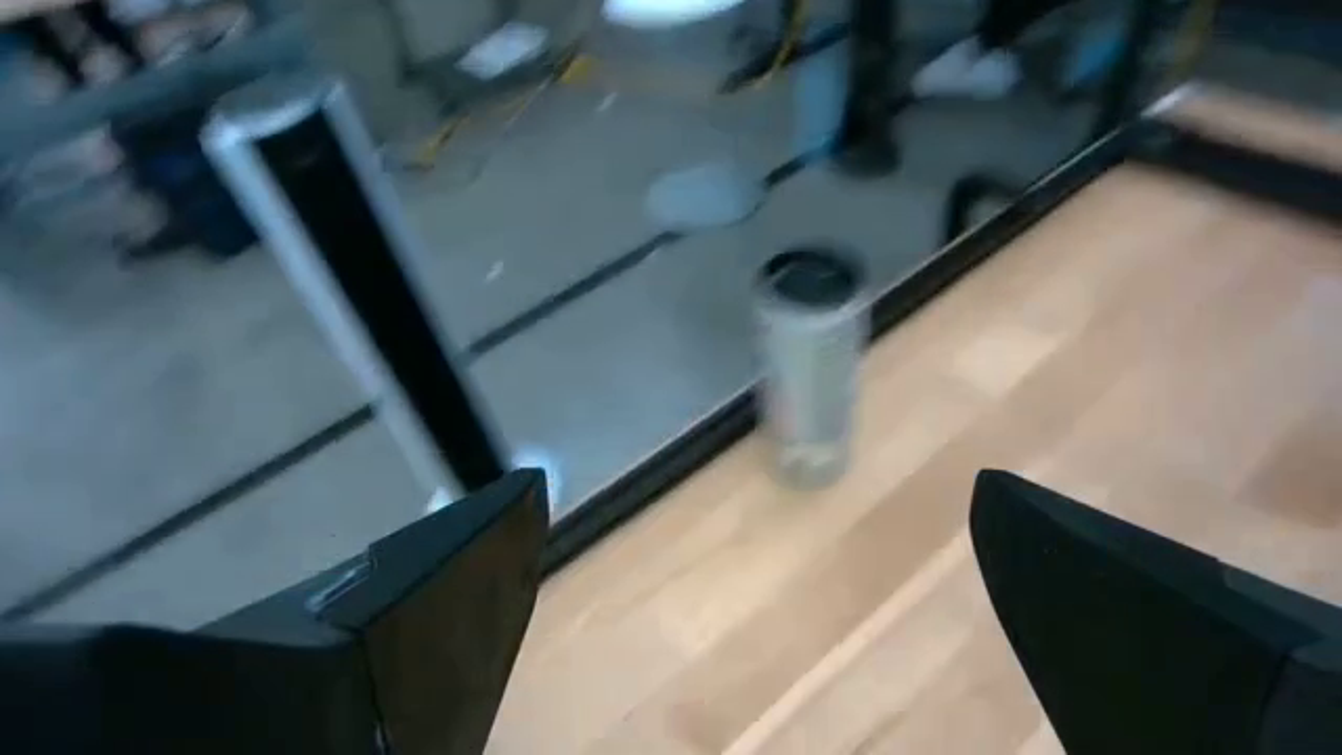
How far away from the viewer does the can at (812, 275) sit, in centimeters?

Roughly 35.9 centimeters.

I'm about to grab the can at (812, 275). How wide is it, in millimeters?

Roughly 53 millimeters.

